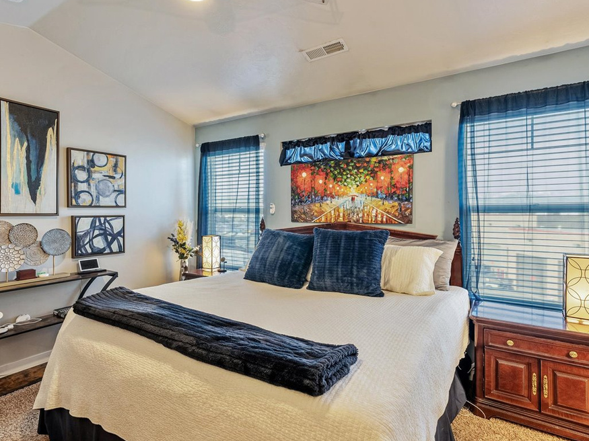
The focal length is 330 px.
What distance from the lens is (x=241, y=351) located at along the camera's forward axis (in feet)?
4.07

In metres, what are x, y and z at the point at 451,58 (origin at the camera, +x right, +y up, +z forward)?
(1.21, 1.25, 2.66)

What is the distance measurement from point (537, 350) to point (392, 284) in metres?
0.91

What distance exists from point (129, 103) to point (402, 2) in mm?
2948

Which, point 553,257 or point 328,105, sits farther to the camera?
point 328,105

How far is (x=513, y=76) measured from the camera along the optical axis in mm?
2640

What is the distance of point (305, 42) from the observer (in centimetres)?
262

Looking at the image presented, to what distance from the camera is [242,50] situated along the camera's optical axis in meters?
2.80

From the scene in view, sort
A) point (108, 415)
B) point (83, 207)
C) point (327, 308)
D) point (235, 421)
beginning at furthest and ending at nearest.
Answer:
point (83, 207) → point (327, 308) → point (108, 415) → point (235, 421)

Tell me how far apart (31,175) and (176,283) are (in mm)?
1666

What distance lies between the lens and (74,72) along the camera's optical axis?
3185mm

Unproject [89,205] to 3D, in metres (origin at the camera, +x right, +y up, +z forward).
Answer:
(-2.10, 0.15, 3.33)

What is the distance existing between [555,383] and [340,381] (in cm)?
171

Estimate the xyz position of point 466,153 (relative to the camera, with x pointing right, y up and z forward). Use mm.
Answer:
(1384, 537, 2760)

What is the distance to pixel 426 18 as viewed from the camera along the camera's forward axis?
228 centimetres

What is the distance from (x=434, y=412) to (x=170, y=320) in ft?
3.95

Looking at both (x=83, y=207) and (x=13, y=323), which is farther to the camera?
(x=83, y=207)

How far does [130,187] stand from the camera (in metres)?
3.72

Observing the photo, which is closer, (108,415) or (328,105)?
(108,415)

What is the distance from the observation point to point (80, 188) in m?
3.25

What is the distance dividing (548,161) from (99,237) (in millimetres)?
4021

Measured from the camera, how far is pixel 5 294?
2760 mm

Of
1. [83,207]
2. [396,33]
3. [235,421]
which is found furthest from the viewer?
[83,207]
